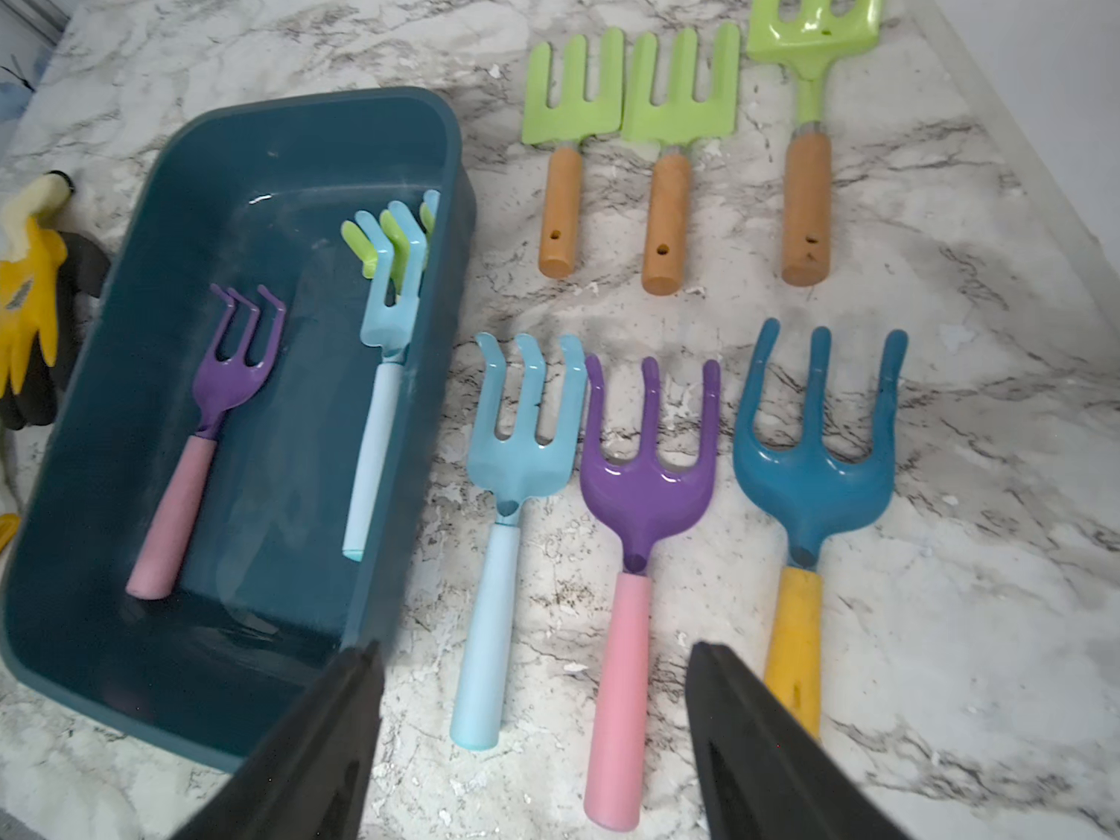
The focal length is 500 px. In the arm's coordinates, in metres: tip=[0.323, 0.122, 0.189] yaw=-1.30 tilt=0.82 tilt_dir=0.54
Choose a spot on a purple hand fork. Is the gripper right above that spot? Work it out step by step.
Purple hand fork: pixel (226, 380)
Where the gripper would land: (614, 616)
Error right in the image ≈ -0.271 m
Error up in the image ≈ 0.139 m
Image right, in the arm's axes = (cos(yaw), sin(yaw)) = (cos(-1.30), sin(-1.30)) = (0.267, -0.964)
Image up, in the arm's axes = (-sin(yaw), cos(yaw)) = (0.964, 0.267)
Move = error right · image right + error up · image up = -0.271 · (0.267, -0.964) + 0.139 · (0.964, 0.267) = (0.062, 0.298) m
Goal = tip + move = (0.323, 0.122) + (0.062, 0.298) = (0.385, 0.420) m
Distance to move = √(0.062² + 0.298²) = 0.304 m
Lined up (within 0.02 m)? 0.304 ≥ 0.02, so no
